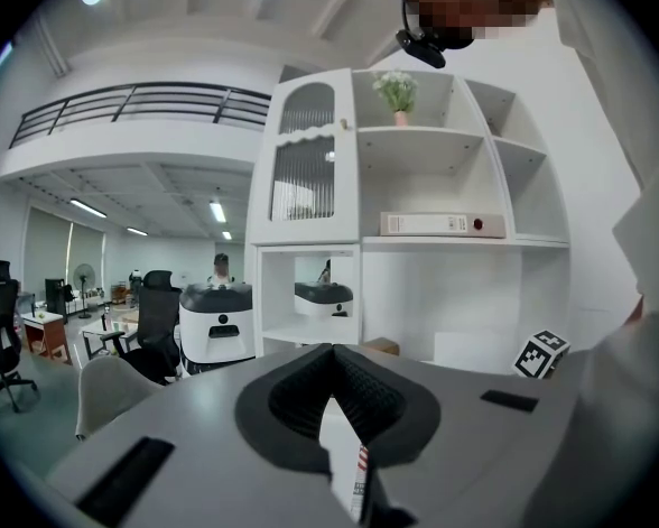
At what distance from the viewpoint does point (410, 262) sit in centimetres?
106.8

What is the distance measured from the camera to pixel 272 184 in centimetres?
43.9

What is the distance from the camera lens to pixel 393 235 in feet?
1.225

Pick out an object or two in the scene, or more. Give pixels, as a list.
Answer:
- potted plant (398, 92)

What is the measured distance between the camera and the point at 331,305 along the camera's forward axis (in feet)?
3.956

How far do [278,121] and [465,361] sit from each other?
1.078 m

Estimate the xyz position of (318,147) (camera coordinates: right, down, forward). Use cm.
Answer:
(-2.9, -32.1, 41.0)

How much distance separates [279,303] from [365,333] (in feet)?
3.697

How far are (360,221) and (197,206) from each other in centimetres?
376.8

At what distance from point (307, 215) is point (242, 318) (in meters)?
0.776

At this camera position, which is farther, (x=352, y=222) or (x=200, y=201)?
(x=200, y=201)

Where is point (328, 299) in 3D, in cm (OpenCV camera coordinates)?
(-0.4, 26.0, 121.0)

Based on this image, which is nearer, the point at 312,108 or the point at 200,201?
the point at 312,108

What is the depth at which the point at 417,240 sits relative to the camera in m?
0.360

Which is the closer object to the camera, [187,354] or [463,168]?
[463,168]

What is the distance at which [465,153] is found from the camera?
1.324ft

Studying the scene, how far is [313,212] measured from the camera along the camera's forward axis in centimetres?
40.9

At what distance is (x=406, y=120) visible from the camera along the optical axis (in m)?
0.429
